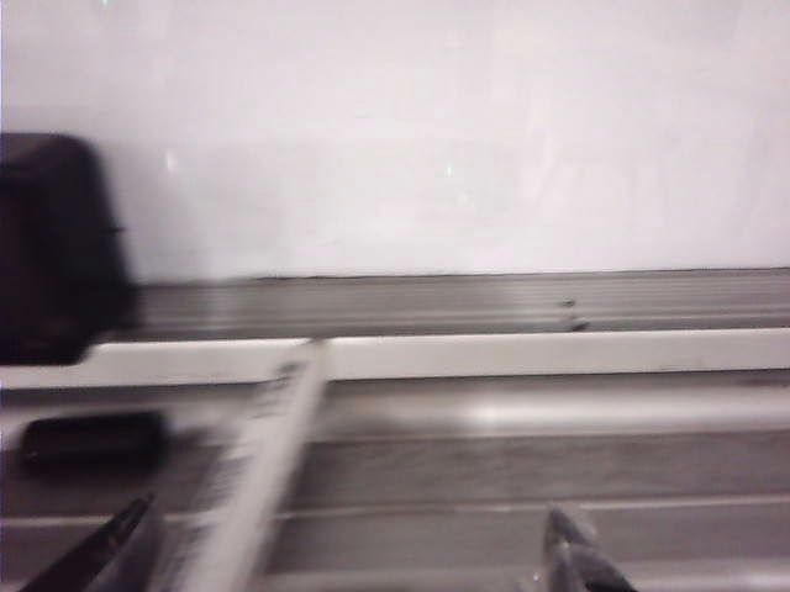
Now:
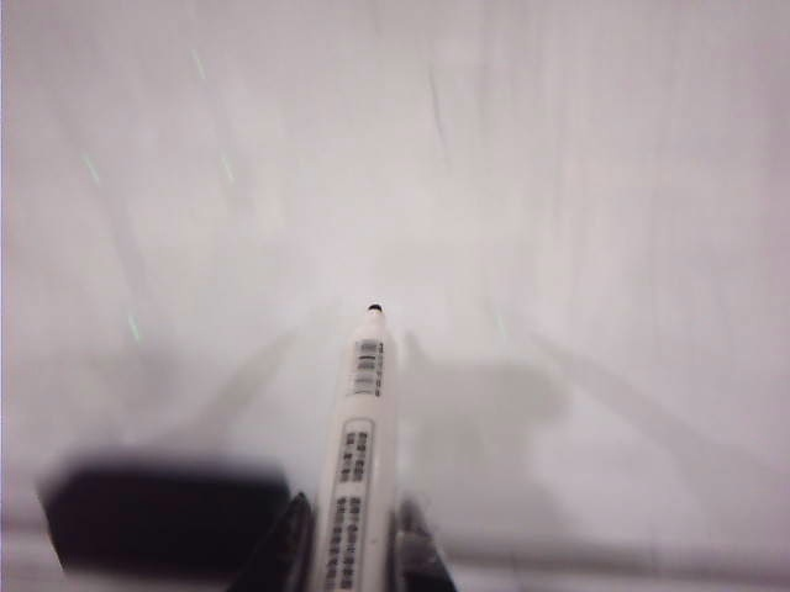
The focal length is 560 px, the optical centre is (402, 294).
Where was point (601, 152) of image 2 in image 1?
out of view
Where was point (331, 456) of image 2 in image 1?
moved
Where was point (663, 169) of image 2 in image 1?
out of view
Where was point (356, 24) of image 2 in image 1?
out of view
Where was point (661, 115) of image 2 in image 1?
out of view
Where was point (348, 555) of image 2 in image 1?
moved
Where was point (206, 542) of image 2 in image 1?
out of view
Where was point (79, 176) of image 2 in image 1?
out of view
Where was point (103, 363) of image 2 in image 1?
out of view
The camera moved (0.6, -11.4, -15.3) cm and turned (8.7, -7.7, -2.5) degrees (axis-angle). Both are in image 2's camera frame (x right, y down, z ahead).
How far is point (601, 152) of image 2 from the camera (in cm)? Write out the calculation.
In image 1: out of view, so can't triangulate
Depth by eye ≈ 22.2 cm
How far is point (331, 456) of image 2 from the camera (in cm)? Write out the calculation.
In image 1: it moved, so can't triangulate
Depth by eye ≈ 10.9 cm
